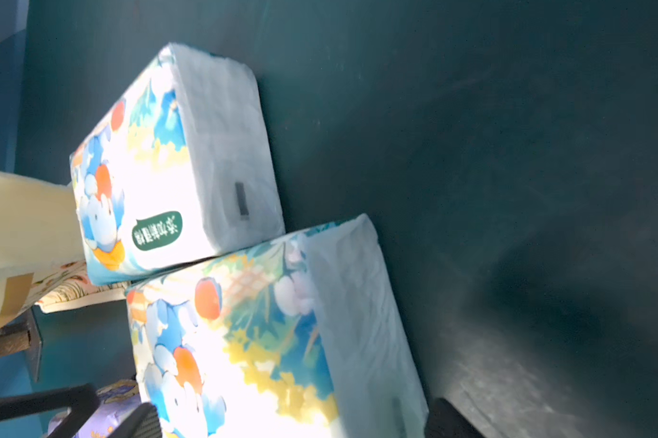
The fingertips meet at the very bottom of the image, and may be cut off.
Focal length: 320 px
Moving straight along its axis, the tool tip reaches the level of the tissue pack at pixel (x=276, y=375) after 13 mm.
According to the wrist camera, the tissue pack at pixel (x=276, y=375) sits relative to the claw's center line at 7 mm up.
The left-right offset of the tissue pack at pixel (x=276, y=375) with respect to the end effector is 3 mm to the left.
